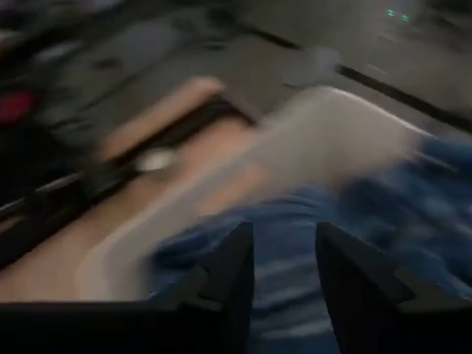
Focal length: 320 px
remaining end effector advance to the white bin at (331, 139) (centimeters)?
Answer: 26.4 centimeters.
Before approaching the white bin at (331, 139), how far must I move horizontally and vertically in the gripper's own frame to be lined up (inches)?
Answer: 3.0 inches to the right, 1.2 inches down.
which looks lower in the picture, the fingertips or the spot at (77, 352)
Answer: The spot at (77, 352).
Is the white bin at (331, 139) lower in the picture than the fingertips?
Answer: No.
